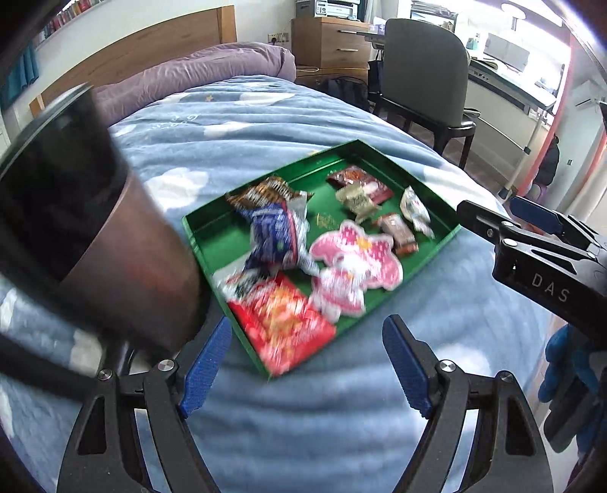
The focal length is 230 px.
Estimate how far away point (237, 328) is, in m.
0.19
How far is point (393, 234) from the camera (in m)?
0.26
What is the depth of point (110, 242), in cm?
10.3
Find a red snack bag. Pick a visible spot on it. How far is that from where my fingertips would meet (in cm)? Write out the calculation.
Where the fingertips would meet: at (303, 316), depth ≈ 13.1 cm
Red snack bag: at (285, 331), depth ≈ 18.8 cm
Ahead = object depth − fingertip depth = 18.8 − 13.1 = 5.7 cm
Right of the fingertips ≈ -1.5 cm
Down from the fingertips ≈ 2.8 cm
Total distance = √(ahead² + right² + down²) = √(5.7² + (-1.5)² + 2.8²) = 6.5 cm
